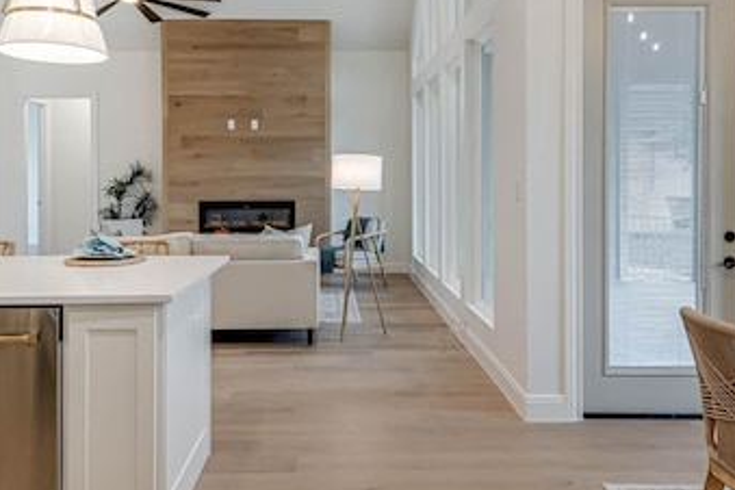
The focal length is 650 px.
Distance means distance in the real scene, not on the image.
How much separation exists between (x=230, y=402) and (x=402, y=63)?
6.18 m

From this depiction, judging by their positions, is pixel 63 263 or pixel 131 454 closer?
pixel 131 454

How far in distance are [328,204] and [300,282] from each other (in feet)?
11.1

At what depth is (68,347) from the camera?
2.23 meters

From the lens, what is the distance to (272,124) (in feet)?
26.7

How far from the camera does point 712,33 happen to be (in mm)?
3409

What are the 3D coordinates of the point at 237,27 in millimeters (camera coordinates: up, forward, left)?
(2817, 8004, 1684)

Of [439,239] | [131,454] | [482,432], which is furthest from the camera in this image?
[439,239]

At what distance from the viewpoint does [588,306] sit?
3.58m

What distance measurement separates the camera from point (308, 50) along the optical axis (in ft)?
26.6

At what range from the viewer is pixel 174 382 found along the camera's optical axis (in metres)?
2.48

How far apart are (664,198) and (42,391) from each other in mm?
3109

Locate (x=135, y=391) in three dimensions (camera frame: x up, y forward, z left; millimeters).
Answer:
(-494, 2268, 803)

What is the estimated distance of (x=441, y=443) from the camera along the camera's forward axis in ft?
10.8

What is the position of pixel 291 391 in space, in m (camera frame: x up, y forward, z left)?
(-0.87, 4.03, 0.47)

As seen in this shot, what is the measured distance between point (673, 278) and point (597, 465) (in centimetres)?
114

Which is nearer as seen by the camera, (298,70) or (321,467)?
(321,467)

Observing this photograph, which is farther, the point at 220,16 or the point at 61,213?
the point at 61,213

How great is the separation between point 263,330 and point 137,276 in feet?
9.02

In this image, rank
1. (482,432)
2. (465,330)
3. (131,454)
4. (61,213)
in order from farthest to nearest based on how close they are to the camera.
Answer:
(61,213), (465,330), (482,432), (131,454)

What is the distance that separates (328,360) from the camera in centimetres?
467

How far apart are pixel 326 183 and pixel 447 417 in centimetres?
505

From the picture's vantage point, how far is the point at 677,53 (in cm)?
346
